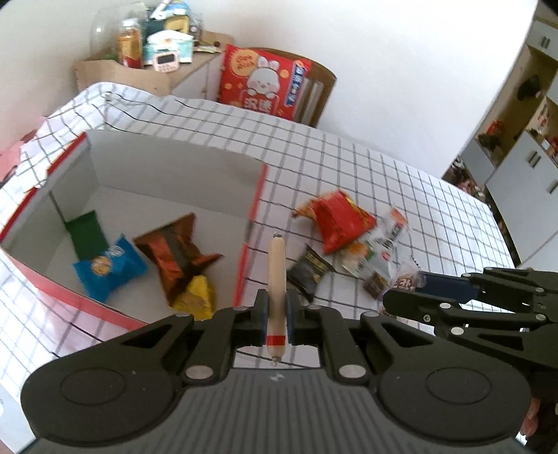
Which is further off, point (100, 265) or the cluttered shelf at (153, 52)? the cluttered shelf at (153, 52)
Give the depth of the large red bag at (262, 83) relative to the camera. 91.9 cm
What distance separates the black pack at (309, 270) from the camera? 32.6 cm
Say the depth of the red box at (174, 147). 30.3 cm
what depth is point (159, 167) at 32.8 cm
